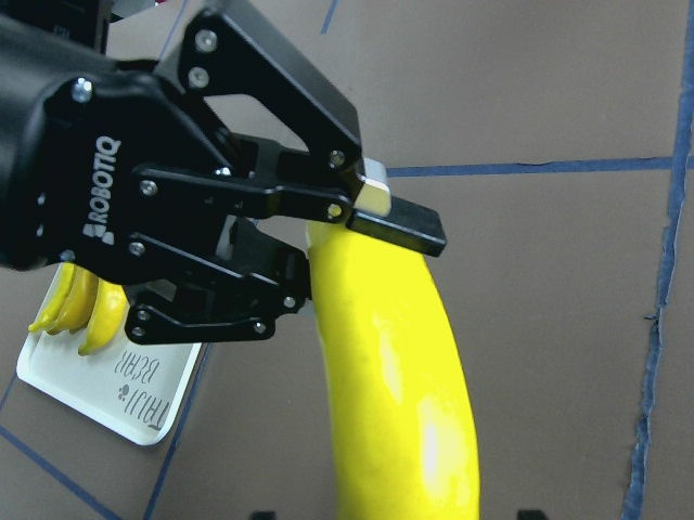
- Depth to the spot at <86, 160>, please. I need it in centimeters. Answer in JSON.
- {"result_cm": 14.7}
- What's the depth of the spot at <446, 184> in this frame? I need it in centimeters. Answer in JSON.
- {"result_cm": 43.8}
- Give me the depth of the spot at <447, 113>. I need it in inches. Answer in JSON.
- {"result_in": 18.4}
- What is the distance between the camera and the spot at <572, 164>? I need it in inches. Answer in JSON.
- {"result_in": 14.9}
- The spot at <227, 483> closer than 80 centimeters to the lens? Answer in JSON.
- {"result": true}
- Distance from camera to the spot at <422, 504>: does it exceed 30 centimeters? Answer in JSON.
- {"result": false}
